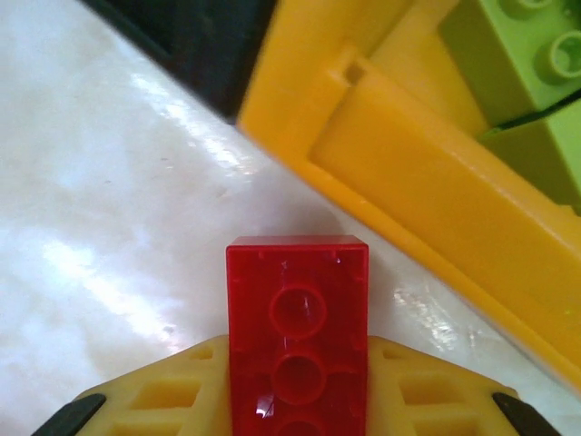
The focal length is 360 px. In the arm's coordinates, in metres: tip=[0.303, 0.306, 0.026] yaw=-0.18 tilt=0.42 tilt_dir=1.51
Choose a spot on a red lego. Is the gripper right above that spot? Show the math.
Red lego: pixel (297, 288)
Spot straight below the gripper: (293, 356)
Error right in the image ≈ 0.001 m
Error up in the image ≈ 0.022 m
Image right, in the arm's axes = (cos(yaw), sin(yaw)) = (cos(-0.18), sin(-0.18)) = (0.984, -0.179)
Image up, in the arm's axes = (-sin(yaw), cos(yaw)) = (0.179, 0.984)
Move = error right × image right + error up × image up = 0.001 × (0.984, -0.179) + 0.022 × (0.179, 0.984) = (0.005, 0.021) m
Target = tip + move = (0.303, 0.306) + (0.005, 0.021) = (0.308, 0.327) m
Length of the move = √(0.005² + 0.021²) = 0.022 m
Lined up (within 0.02 m)? 0.022 ≥ 0.02, so no
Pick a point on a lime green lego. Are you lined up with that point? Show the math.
Lime green lego: pixel (515, 49)
Spot straight below the gripper: (293, 356)
Error right in the image ≈ 0.049 m
Error up in the image ≈ 0.073 m
Image right, in the arm's axes = (cos(yaw), sin(yaw)) = (cos(-0.18), sin(-0.18)) = (0.984, -0.179)
Image up, in the arm's axes = (-sin(yaw), cos(yaw)) = (0.179, 0.984)
Move = error right × image right + error up × image up = 0.049 × (0.984, -0.179) + 0.073 × (0.179, 0.984) = (0.061, 0.063) m
Target = tip + move = (0.303, 0.306) + (0.061, 0.063) = (0.364, 0.369) m
Length of the move = √(0.061² + 0.063²) = 0.088 m
Lined up (within 0.02 m)? 0.088 ≥ 0.02, so no
